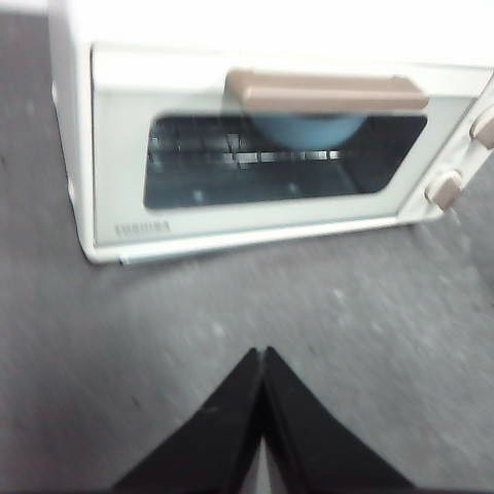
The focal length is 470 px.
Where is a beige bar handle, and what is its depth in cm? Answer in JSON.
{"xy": [260, 92], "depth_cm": 26.5}
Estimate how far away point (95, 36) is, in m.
0.24
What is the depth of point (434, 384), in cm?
40.7
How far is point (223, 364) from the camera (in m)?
0.37
